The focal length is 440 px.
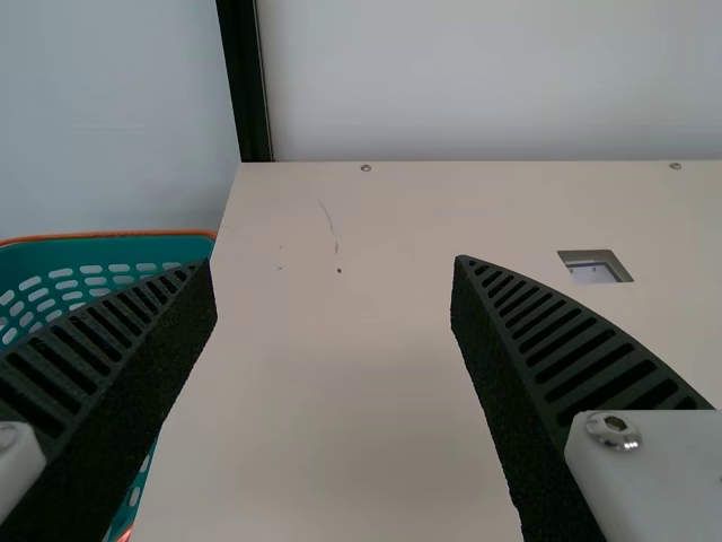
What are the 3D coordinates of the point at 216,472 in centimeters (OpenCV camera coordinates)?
(-9.3, 13.4, 28.1)

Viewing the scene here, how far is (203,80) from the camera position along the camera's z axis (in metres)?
0.567

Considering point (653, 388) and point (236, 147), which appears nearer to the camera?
point (653, 388)

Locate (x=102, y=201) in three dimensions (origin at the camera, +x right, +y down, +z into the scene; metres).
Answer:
(-0.396, -0.095, 0.667)

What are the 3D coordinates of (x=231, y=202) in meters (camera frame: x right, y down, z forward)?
(-0.152, -0.072, 0.516)

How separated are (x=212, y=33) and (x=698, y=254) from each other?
611mm

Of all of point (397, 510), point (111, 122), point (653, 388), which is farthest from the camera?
point (111, 122)

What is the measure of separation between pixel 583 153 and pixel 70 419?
0.739 meters

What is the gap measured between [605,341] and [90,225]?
774 millimetres

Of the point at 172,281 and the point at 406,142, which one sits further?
the point at 406,142

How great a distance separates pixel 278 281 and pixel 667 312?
362mm

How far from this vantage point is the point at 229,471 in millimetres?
282

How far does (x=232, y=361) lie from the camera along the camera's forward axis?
346mm

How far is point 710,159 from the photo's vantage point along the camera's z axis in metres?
0.687

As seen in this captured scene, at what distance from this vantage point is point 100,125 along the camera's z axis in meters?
0.595

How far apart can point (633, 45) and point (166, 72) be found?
611mm

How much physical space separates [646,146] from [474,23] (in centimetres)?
34.2

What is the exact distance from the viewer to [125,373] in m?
0.087

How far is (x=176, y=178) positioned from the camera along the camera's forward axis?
25.70 inches

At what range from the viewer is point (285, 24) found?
0.533 m

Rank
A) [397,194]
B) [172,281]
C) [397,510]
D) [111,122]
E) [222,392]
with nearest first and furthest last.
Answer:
[172,281]
[397,510]
[222,392]
[397,194]
[111,122]

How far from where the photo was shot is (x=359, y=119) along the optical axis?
24.25 inches

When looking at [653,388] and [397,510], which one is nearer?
[653,388]
